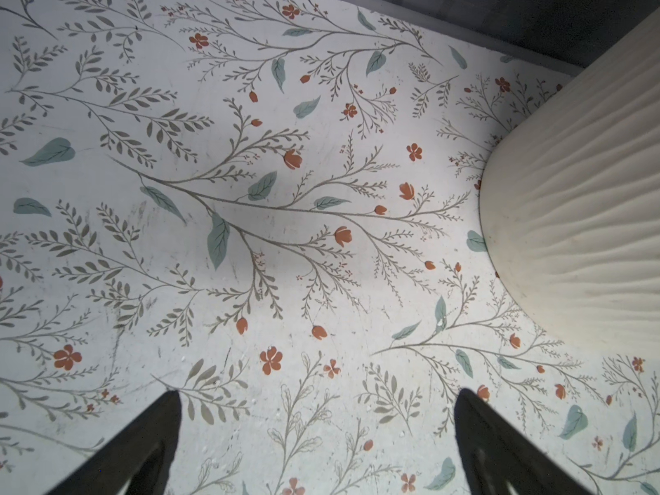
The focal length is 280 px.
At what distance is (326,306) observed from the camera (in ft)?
0.710

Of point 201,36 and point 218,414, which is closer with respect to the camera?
point 218,414

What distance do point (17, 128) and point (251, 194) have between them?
168 millimetres

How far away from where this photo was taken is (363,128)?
0.850ft

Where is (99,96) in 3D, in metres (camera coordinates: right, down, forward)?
(-0.178, -0.109, 0.206)

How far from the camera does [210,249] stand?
0.667 ft

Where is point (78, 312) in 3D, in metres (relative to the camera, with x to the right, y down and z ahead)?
(-0.165, 0.040, 0.174)

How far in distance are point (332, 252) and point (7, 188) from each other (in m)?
0.230

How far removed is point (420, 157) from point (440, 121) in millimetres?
47

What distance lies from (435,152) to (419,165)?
0.024 meters

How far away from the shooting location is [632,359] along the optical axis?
277 millimetres

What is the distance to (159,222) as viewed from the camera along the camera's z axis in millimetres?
198

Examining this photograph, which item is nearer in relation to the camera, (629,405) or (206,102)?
(206,102)

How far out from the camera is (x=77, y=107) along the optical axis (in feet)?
0.657

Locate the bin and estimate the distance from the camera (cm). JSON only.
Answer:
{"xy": [606, 215], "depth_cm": 17.1}

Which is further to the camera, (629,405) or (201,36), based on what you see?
(629,405)

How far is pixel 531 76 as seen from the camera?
0.331 meters

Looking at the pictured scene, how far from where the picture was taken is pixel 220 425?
0.182 m
